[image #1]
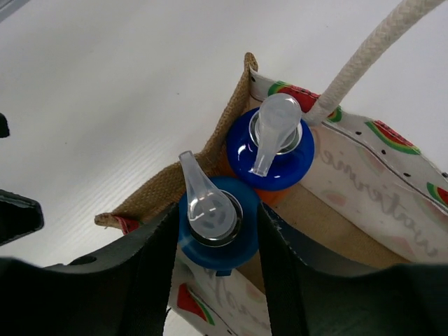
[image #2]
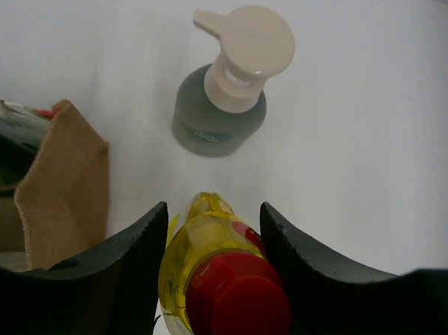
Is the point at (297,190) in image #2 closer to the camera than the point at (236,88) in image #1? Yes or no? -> no
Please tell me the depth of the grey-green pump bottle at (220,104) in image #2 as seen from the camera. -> 23.2cm
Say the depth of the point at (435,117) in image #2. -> 46.7cm
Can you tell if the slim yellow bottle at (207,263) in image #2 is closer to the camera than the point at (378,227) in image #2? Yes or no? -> yes
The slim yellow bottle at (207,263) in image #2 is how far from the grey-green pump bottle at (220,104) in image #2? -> 16.9cm
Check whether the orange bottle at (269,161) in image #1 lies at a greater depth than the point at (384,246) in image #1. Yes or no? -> no
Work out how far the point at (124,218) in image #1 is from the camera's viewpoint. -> 15.2cm
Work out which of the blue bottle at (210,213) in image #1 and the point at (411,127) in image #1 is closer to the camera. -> the blue bottle at (210,213) in image #1
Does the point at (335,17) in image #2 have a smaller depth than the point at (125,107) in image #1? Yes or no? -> no
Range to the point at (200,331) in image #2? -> 7.4cm
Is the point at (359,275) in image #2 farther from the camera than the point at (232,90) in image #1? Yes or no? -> no
